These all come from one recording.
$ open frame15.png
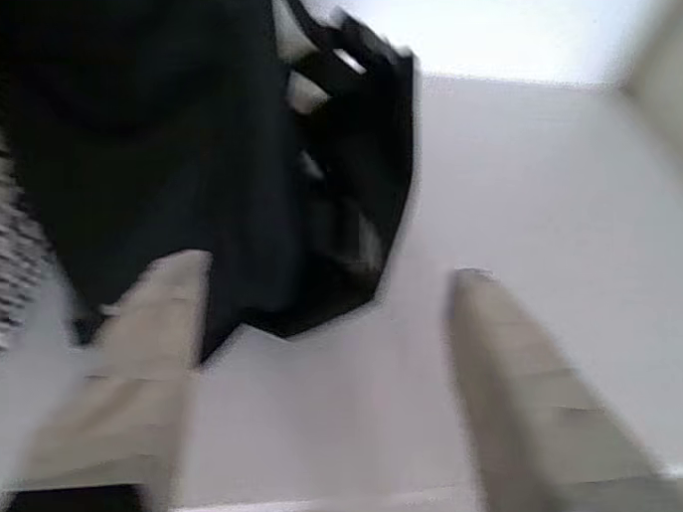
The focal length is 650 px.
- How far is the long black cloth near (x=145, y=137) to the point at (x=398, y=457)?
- 25.0 centimeters
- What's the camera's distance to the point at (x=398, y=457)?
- 39.3 centimeters
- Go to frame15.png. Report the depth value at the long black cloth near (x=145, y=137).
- 24.6 centimeters
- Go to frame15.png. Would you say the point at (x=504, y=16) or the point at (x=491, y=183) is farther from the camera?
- the point at (x=504, y=16)
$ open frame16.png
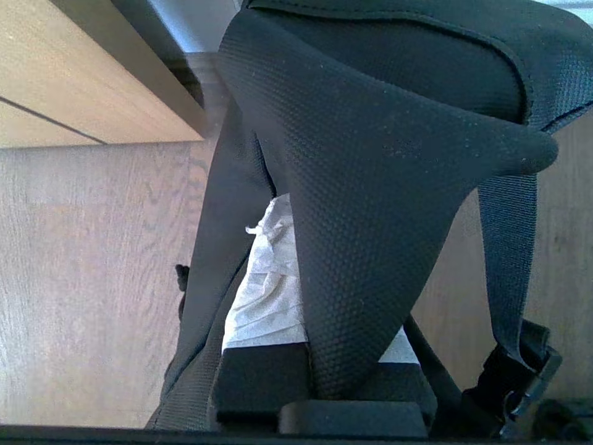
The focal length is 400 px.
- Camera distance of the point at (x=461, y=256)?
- 60.0 centimeters
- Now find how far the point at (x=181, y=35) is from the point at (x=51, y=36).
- 23.7 centimeters
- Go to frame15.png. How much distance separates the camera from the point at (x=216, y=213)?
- 28.3 centimeters
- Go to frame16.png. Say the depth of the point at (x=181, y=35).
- 47.6 centimeters
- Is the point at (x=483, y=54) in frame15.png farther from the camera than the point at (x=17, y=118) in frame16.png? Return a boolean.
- true
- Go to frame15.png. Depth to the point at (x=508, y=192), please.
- 63.8 centimeters
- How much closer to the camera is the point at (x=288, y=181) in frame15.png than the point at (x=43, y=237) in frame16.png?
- 28.4 centimeters
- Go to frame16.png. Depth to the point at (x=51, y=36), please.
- 26.2 centimeters
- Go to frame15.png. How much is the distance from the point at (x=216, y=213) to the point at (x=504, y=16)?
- 56.6 centimeters
